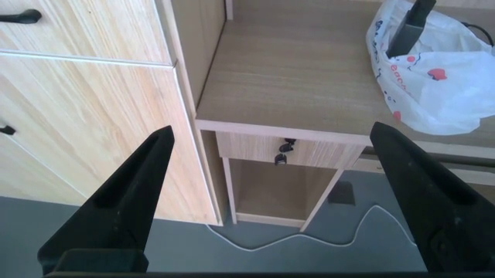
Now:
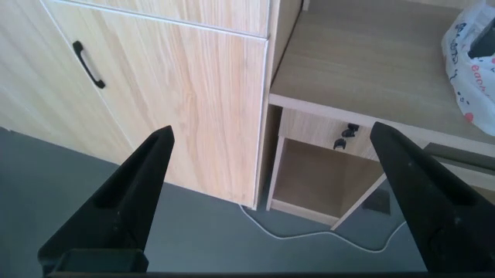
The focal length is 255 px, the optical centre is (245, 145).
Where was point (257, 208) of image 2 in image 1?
[223, 224]
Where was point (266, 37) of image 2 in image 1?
[172, 64]
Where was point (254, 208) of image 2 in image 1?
[221, 224]
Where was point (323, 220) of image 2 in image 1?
[291, 223]
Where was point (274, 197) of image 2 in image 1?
[237, 211]
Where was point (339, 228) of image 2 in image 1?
[307, 229]
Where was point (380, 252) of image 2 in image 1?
[350, 244]
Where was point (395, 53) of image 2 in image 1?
[324, 55]
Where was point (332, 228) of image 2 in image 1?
[301, 229]
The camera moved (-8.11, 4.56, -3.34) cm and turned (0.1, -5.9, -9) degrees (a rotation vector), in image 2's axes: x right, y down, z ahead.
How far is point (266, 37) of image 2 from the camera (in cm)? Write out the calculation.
Match in image 1: (172, 64)
Lens distortion: small
With the camera's turn undone = (172, 64) rotated by (-0.1, 5.9, 9) degrees = (213, 58)
Parallax in x = 213 - 266 = -53 px
Pixels from centre = 213 - 245 = -32 px
Depth = (focal length · move right - pixels from centre · move ahead) / parallax = (255 · (-8.11) - (-32) · (-3.34)) / (-53) = (-2068.05 - 106.88) / (-53) = -2174.93 / (-53) = 41.0 cm
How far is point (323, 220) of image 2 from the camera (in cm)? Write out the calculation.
Match in image 1: (291, 223)
Lens distortion: small
With the camera's turn undone = (291, 223) rotated by (-0.1, 5.9, 9) degrees = (305, 234)
Parallax in x = 305 - 323 = -18 px
Pixels from centre = 305 - 245 = 60 px
Depth = (focal length · move right - pixels from centre · move ahead) / parallax = (255 · (-8.11) - 60 · (-3.34)) / (-18) = (-2068.05 - (-200.4)) / (-18) = -1867.65 / (-18) = 103.8 cm
